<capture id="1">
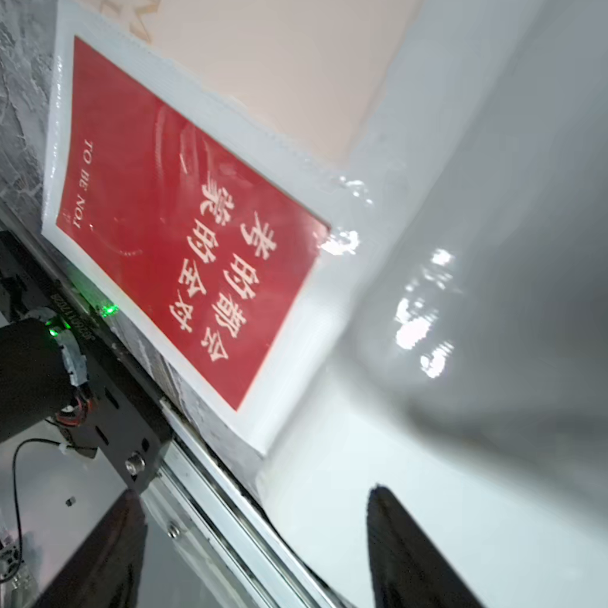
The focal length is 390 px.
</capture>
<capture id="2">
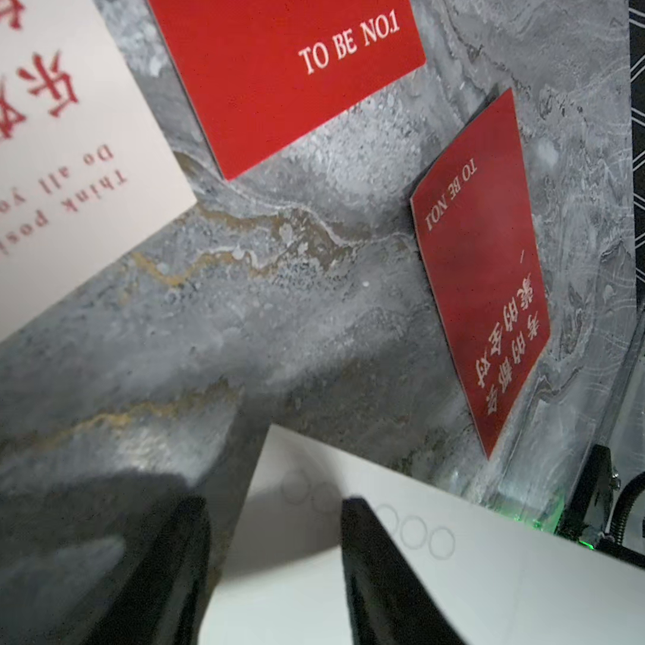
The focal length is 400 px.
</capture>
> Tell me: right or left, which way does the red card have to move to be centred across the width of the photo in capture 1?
right
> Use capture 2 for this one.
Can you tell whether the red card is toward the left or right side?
right
